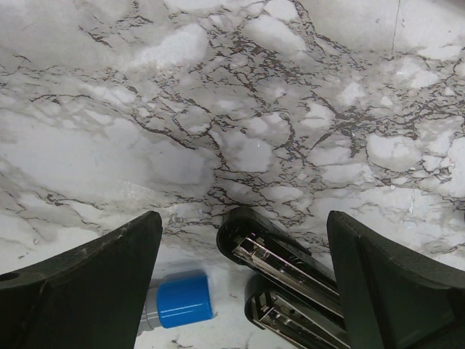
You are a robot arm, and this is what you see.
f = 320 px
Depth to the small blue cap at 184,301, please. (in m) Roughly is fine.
roughly 0.19m
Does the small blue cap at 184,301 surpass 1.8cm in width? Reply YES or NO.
YES
